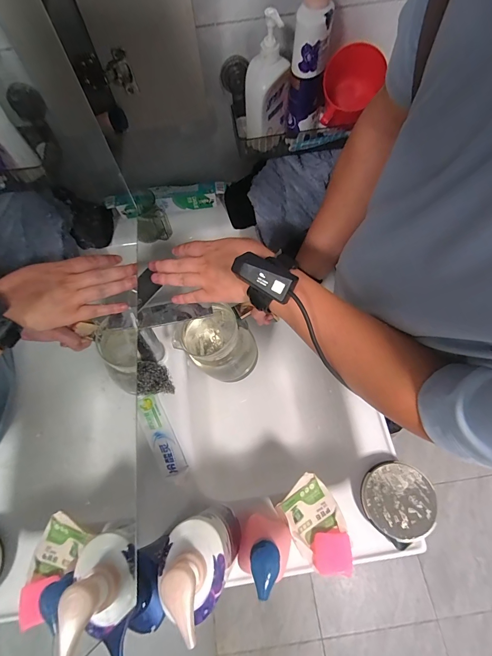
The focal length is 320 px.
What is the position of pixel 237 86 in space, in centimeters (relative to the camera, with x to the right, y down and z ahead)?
(-1.6, -43.3, 57.6)

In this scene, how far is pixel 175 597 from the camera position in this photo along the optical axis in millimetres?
267

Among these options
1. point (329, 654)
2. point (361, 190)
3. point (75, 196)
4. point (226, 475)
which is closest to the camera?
point (361, 190)

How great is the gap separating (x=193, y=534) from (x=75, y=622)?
0.11 meters

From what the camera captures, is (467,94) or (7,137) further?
(7,137)

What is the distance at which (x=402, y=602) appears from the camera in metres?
1.11

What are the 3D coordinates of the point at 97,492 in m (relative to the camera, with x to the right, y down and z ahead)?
(-0.293, 0.324, 0.633)

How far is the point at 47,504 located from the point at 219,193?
2.355 feet

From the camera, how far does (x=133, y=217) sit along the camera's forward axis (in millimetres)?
760

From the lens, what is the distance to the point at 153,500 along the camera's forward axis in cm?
54.8

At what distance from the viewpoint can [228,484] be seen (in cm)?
57.8

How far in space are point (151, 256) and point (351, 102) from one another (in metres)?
0.52

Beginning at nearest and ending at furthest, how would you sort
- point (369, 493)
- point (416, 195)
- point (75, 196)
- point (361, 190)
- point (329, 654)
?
point (416, 195) < point (361, 190) < point (369, 493) < point (75, 196) < point (329, 654)

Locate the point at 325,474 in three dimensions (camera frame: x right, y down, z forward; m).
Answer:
(0.137, 0.251, 0.551)

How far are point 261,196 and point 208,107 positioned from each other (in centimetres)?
18.5

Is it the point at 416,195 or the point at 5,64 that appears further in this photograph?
the point at 5,64

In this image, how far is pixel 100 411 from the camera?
716 millimetres

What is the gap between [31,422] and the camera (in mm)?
624

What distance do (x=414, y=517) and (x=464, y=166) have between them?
47.4cm

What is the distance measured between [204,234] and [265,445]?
0.50 metres

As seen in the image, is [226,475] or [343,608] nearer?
[226,475]

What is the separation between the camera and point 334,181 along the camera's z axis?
1.542ft

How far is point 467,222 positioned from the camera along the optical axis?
24.9cm
